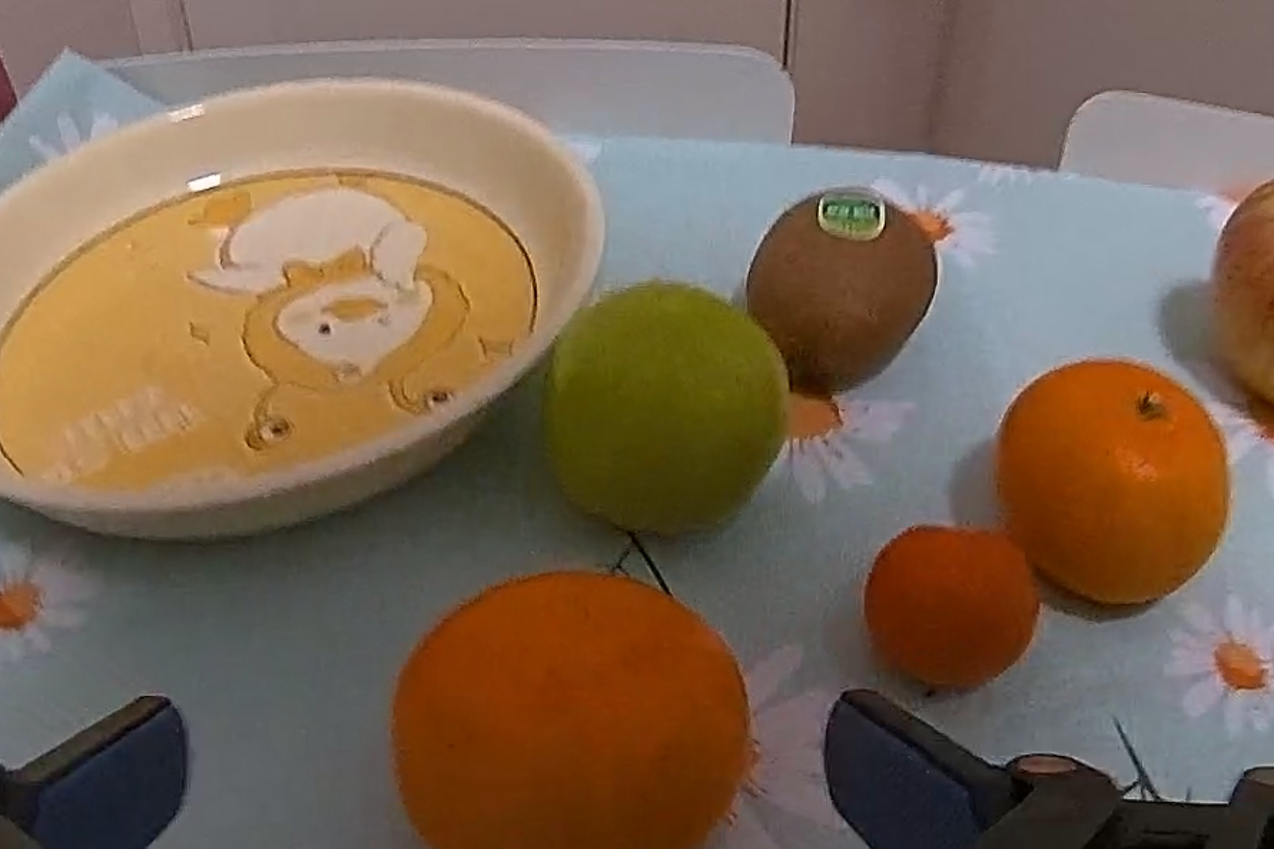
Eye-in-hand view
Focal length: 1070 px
- closer to camera (the cream plate vs the kiwi): kiwi
- the green apple at pixel (662, 381) width estimate (centimeters): 5.1
- the green apple at pixel (662, 381) distance from viewpoint (centimeters): 21.3
- the kiwi at pixel (845, 271) distance from the green apple at pixel (662, 381) (centimeters): 7.8
